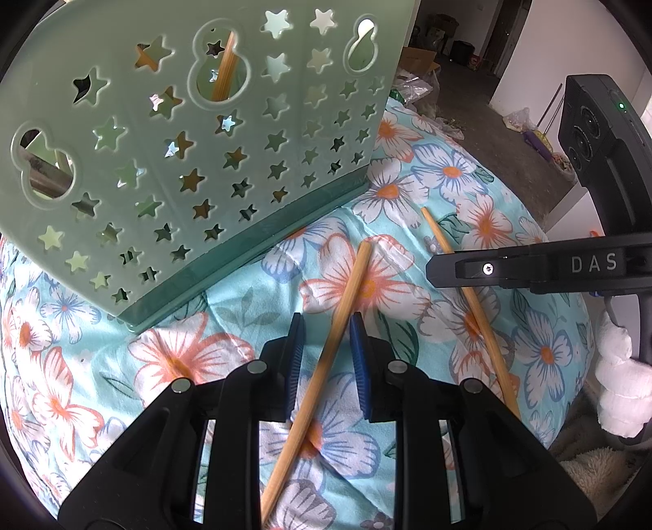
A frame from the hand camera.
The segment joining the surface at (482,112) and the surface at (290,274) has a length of 2.420 meters.
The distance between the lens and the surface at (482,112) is 1.619 meters.
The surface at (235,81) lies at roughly 0.062 meters from the camera.
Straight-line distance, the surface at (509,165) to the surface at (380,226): 1.637 meters.
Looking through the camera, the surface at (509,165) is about 1.202 meters away.
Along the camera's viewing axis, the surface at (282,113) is 0.083 meters out.
